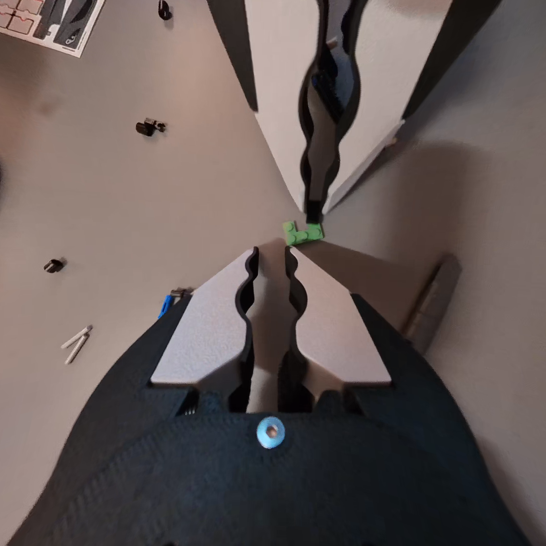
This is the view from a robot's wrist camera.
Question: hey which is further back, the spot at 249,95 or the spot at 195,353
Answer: spot at 249,95

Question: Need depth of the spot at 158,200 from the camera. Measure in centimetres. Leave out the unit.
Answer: 16.8

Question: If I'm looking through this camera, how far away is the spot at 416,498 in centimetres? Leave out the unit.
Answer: 4.1

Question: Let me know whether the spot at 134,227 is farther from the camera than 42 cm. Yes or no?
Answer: no

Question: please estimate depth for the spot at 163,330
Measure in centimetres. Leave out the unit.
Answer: 7.8

